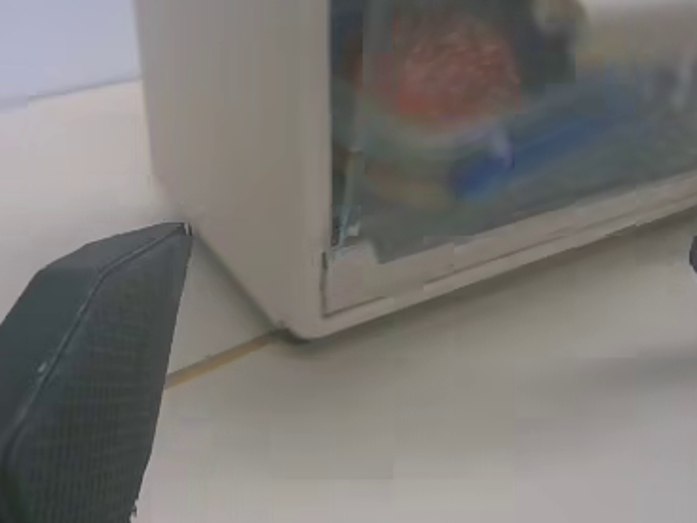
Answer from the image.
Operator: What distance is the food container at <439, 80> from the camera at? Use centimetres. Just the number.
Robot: 27.6
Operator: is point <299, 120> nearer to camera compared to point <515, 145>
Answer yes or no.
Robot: yes
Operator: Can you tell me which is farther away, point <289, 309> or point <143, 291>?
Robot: point <289, 309>
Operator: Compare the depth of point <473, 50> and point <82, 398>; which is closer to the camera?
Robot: point <82, 398>
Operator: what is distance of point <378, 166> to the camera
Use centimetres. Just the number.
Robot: 28.0
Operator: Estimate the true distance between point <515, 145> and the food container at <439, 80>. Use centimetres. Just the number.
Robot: 5.1
